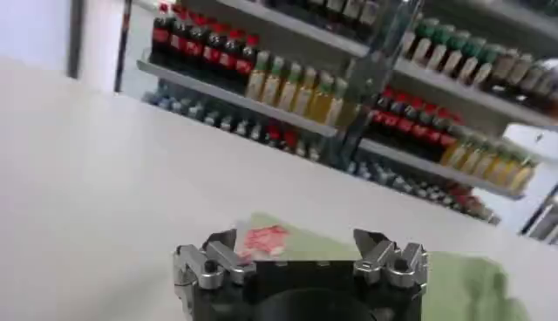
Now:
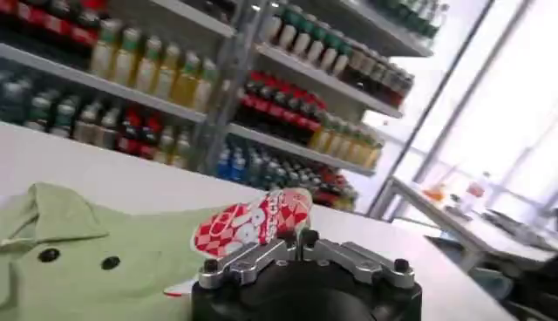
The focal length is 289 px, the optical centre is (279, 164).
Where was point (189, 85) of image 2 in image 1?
[323, 103]
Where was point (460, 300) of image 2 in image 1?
out of view
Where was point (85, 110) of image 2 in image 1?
[238, 127]
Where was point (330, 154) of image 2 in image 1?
[465, 172]
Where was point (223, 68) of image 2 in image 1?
[354, 85]
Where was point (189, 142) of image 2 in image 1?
[317, 155]
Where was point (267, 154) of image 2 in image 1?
[391, 170]
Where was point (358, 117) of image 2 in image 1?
[499, 131]
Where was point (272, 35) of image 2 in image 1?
[406, 50]
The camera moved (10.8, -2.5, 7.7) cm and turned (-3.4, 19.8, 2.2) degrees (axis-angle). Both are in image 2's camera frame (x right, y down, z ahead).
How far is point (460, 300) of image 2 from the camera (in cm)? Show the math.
In image 1: out of view, so can't triangulate
Depth by eye ≈ 55.4 cm
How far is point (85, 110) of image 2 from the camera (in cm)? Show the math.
In image 1: (238, 127)
Lens distortion: small
Without the rotation = (238, 127) rotated by (3.4, -19.8, -2.2) degrees = (123, 108)
Disparity in x = 123 - 85 = 38 px
Pixels from centre = 123 - 279 = -156 px
Depth = (focal length * move right - pixels from centre * move ahead) / disparity = (289 * 10.8 - (-156) * 7.7) / 38 = (3121.2 - (-1201.2)) / 38 = 4322.4 / 38 = 113.7 cm
